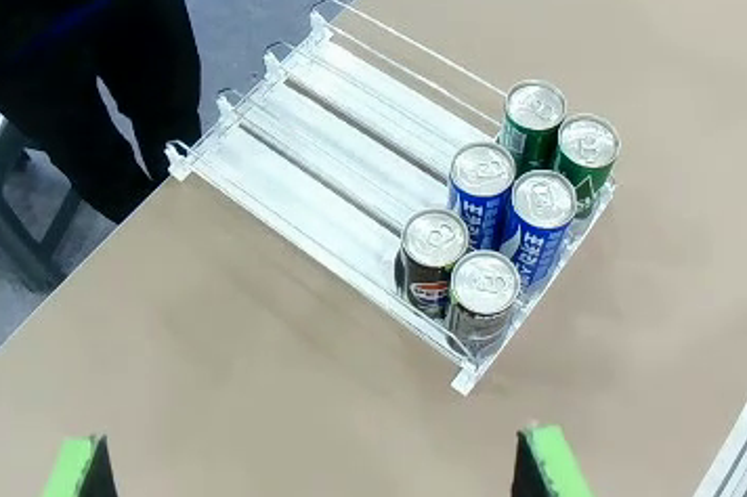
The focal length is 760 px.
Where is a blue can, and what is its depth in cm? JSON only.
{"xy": [483, 168], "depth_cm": 58.1}
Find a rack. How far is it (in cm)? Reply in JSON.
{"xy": [343, 141], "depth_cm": 76.9}
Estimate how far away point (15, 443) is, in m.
0.656
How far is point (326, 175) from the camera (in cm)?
75.3
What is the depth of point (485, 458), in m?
0.609
